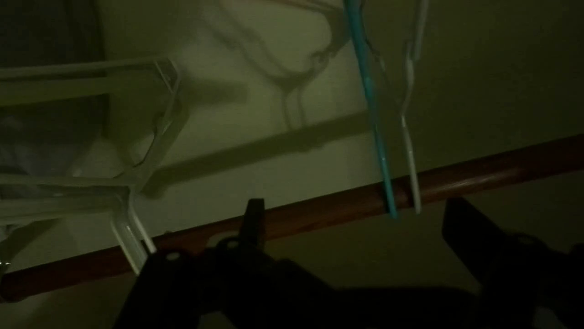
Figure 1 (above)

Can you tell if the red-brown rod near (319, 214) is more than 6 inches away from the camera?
Yep.

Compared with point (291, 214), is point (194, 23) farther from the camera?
Yep.

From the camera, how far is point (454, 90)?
It's about 21.6 inches away.

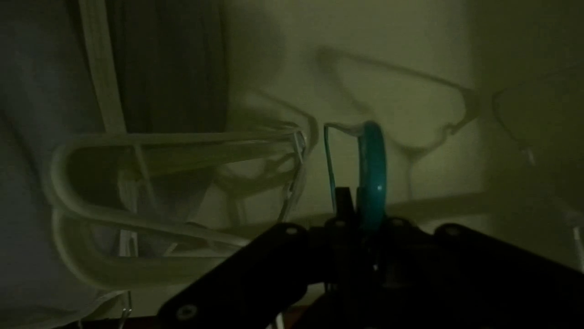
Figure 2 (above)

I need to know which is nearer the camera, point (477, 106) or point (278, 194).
I'd say point (477, 106).

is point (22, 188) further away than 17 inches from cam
Nope.

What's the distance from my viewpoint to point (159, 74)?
Around 16.7 inches.

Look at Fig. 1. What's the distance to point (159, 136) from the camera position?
Its depth is about 23.0 inches.

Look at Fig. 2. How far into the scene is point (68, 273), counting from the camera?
I'd say 12.2 inches.

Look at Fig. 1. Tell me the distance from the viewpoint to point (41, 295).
21.5 inches or so.

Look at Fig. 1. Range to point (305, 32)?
Depth: 21.0 inches.

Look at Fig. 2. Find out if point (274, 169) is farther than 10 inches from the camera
Yep.

